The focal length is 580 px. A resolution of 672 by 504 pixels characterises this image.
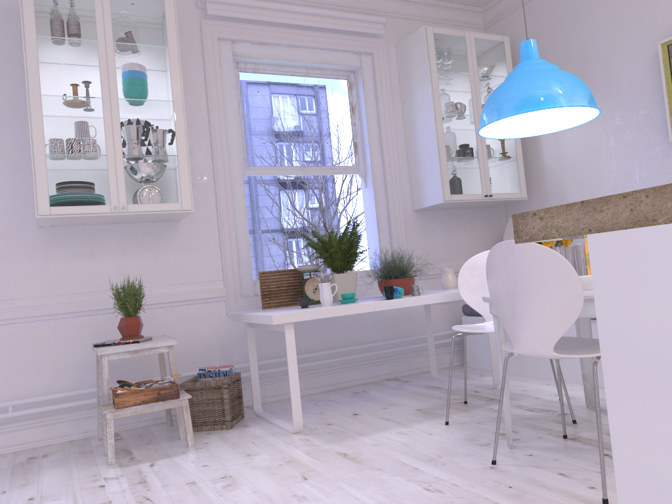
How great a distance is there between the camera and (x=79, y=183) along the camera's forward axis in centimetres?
313

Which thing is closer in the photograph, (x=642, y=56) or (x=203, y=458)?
(x=203, y=458)

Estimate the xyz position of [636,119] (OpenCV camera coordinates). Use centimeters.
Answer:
(198, -88, 383)

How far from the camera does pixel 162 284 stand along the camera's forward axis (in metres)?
3.66

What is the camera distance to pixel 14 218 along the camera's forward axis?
10.9 ft

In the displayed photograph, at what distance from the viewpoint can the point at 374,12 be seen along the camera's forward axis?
14.9 feet

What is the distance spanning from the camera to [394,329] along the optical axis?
14.4 ft

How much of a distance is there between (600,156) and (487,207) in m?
1.02

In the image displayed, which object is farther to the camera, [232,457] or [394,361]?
[394,361]

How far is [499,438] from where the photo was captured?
256 cm

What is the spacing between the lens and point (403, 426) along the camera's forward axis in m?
2.90

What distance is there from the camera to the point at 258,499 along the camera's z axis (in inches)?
83.3

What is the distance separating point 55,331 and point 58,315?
0.09 metres

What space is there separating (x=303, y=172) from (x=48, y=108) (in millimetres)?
1777

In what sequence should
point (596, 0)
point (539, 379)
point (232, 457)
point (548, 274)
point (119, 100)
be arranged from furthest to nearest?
point (596, 0) → point (539, 379) → point (119, 100) → point (232, 457) → point (548, 274)

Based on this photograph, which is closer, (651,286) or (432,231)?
(651,286)

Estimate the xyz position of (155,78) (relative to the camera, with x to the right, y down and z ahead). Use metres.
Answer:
(-1.04, -1.00, 3.35)

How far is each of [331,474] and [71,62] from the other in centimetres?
253

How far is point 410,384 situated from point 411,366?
1.43ft

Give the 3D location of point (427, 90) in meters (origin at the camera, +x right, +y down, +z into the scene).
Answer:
(0.67, -1.19, 4.28)

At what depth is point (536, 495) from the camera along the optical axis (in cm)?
191

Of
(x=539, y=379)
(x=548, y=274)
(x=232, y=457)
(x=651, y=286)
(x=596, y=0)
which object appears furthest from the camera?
(x=596, y=0)

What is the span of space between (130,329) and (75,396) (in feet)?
2.28
